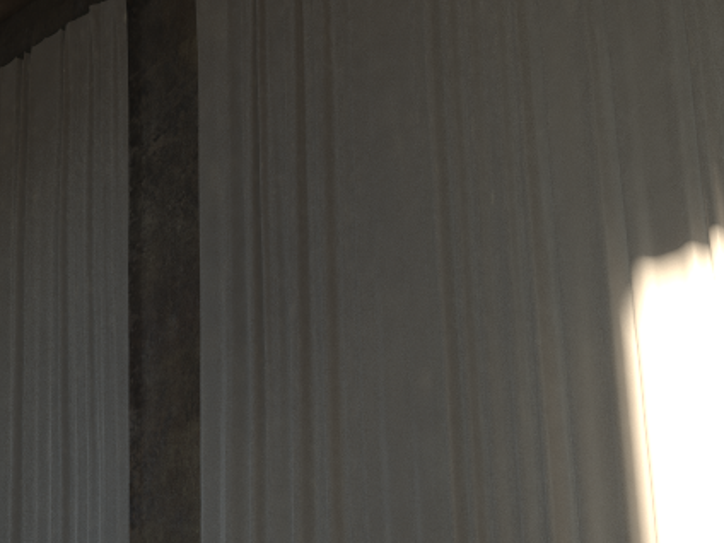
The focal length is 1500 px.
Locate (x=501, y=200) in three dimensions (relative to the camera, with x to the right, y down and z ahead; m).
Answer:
(0.92, -0.46, 9.96)

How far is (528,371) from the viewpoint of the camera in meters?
9.50

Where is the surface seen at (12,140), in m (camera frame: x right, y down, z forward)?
(-3.30, -1.21, 14.79)

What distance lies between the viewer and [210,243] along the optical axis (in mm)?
12182

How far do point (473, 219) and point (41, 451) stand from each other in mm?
5063

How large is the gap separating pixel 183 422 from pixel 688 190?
5.01 meters

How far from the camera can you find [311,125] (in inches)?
459

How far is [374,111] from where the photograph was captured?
11105 mm

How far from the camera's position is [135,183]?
44.1 ft

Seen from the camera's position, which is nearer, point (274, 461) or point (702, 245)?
point (702, 245)

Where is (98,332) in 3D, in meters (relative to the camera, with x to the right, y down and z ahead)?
(-2.24, 0.53, 13.03)

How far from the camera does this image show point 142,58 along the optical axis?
543 inches

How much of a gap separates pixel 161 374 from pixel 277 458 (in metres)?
1.92

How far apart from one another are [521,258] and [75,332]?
16.3 ft

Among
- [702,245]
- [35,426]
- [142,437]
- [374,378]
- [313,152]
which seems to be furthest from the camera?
[35,426]

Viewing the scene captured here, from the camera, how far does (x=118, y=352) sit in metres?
12.8

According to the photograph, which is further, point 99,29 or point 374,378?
point 99,29

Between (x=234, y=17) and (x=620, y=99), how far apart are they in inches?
169

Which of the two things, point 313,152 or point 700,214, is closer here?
point 700,214

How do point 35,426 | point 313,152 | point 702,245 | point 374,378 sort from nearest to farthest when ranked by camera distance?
point 702,245 < point 374,378 < point 313,152 < point 35,426

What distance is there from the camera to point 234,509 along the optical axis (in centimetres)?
1121

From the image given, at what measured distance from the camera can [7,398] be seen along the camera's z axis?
13.9 m

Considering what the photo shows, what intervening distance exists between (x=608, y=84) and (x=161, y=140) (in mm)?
4926
